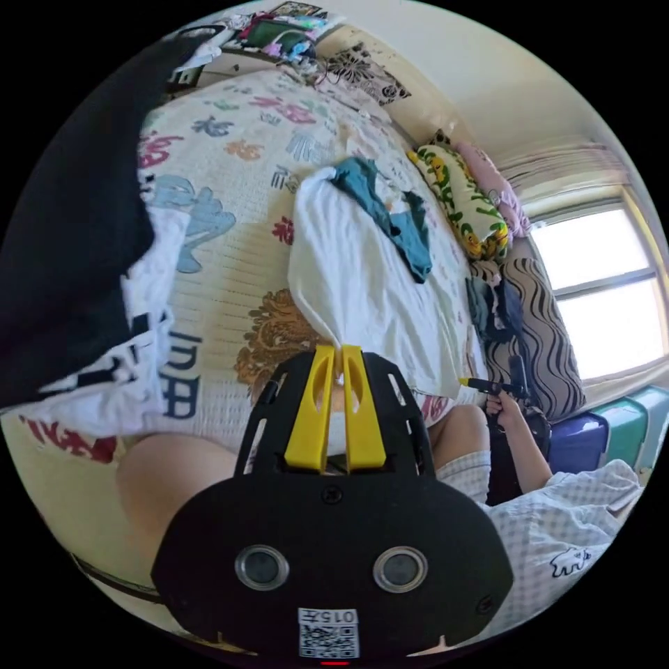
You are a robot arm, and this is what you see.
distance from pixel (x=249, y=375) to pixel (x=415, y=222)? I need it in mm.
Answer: 661 mm.
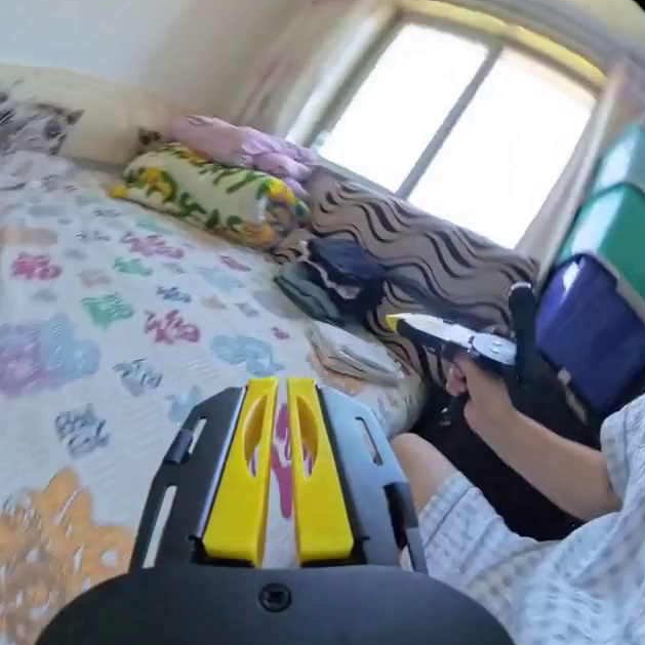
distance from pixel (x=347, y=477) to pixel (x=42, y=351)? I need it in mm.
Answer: 518 mm.
